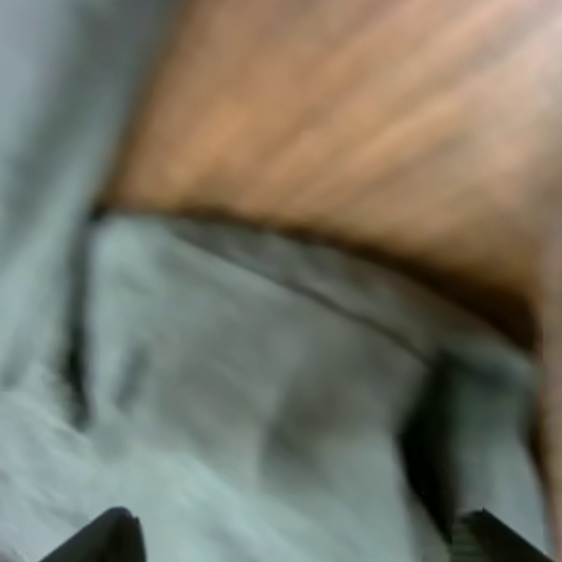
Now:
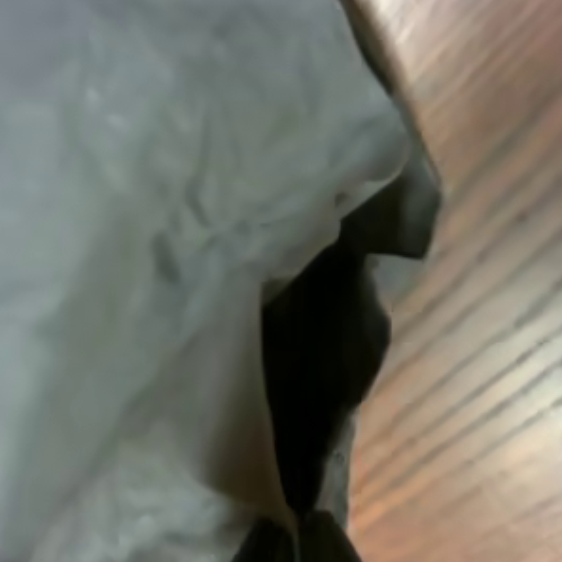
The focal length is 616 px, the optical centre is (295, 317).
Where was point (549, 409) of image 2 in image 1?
out of view
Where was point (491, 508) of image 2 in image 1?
out of view
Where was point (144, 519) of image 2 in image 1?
out of view
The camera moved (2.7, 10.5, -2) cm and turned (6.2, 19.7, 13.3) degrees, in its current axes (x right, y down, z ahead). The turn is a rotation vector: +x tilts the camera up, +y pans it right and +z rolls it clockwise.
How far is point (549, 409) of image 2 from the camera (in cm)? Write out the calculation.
Match in image 1: out of view, so can't triangulate
Estimated depth ≈ 18.4 cm
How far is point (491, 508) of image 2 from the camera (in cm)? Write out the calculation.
Match in image 1: out of view, so can't triangulate
Estimated depth ≈ 20.6 cm
